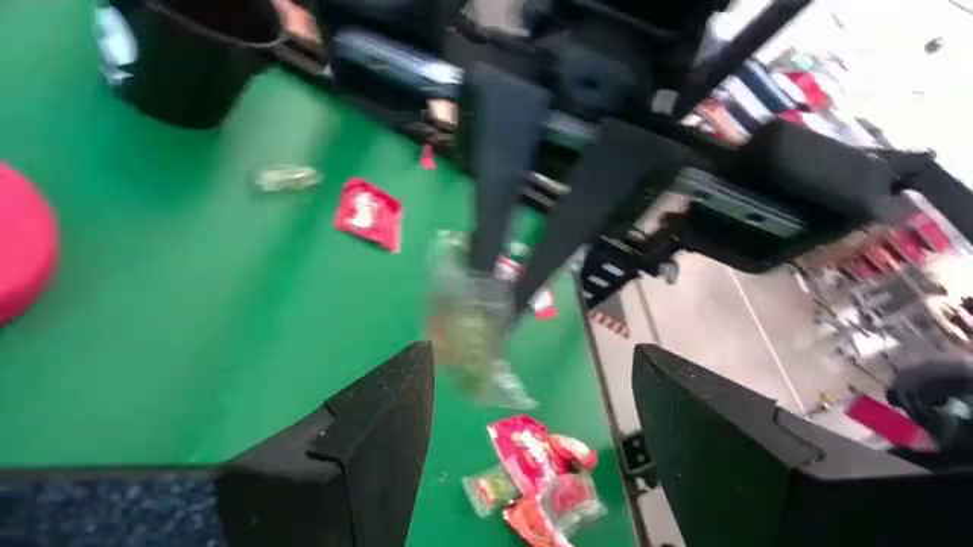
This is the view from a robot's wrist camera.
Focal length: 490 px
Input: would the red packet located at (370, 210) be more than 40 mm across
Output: yes
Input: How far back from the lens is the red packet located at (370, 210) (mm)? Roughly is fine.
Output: 555 mm
